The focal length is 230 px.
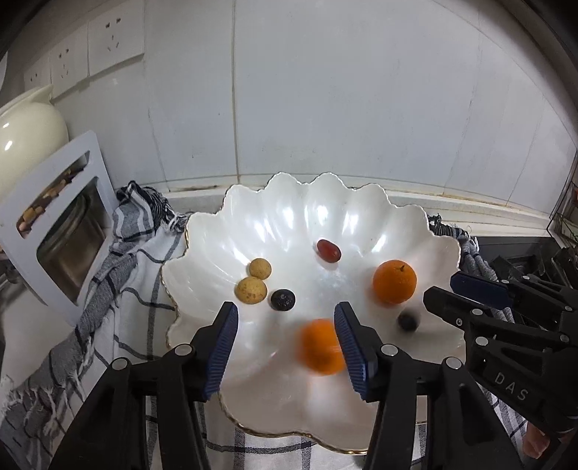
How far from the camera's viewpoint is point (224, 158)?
27.1cm

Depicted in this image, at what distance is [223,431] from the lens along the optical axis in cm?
12.2

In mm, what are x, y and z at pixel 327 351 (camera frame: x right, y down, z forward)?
(28, 82, 145)

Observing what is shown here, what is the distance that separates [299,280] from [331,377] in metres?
0.10

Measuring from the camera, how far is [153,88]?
0.19 meters

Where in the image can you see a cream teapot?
(22, 141)

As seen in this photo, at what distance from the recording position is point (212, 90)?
0.21 metres

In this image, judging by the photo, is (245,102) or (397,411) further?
(245,102)

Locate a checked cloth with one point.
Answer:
[114,293]

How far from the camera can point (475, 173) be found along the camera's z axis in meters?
0.30

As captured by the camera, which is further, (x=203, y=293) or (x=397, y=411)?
(x=203, y=293)

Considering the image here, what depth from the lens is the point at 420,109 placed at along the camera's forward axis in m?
0.23

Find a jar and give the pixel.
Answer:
(62, 223)

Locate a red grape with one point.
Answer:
(328, 250)

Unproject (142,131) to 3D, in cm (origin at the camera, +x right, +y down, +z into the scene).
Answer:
(-18.6, -13.5, 22.5)

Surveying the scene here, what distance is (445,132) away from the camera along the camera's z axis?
25.6cm

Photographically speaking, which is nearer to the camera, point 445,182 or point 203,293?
point 203,293

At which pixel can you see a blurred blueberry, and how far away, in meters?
[407, 322], 0.188 meters

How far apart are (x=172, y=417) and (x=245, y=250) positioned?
0.642ft

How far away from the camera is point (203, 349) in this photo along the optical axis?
7.4cm

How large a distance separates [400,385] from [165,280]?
0.518ft

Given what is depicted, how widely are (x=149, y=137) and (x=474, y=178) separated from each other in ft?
1.72

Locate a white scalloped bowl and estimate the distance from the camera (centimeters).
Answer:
(289, 219), 26.8 centimeters
